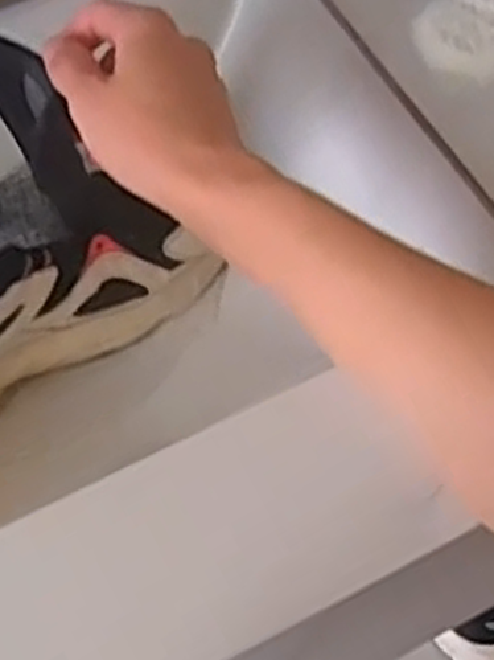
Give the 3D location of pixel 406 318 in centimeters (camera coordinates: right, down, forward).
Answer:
(6.2, -0.5, 41.1)

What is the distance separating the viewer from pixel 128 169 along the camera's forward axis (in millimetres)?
476

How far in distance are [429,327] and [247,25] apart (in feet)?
1.032

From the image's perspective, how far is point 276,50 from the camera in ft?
2.082

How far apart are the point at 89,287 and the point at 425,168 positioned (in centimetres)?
19.4

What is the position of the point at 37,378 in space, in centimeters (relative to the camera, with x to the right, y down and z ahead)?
(-12.2, 2.9, 62.9)

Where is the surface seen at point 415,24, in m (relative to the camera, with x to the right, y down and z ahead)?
(0.089, -0.161, 0.563)

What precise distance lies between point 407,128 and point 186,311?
6.80 inches

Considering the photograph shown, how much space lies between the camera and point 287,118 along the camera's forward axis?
25.06 inches

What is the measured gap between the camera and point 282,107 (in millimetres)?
639

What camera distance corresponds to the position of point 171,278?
61.9cm

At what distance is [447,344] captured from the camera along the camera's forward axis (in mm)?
401

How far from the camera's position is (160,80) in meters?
0.473

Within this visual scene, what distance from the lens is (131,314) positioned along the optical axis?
2.043 feet

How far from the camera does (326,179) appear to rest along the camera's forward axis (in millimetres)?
614
